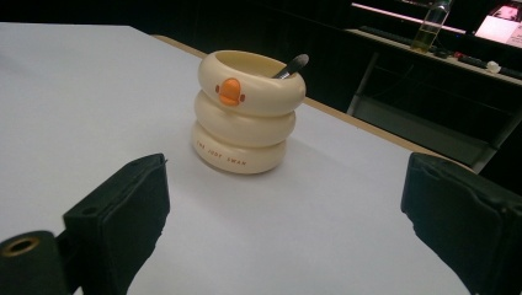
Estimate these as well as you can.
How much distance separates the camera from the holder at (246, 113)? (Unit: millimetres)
Approximately 228mm

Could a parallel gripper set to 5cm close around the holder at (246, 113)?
No

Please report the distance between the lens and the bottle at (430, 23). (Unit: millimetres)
Approximately 1142mm

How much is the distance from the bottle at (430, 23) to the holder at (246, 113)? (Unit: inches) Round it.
Approximately 50in

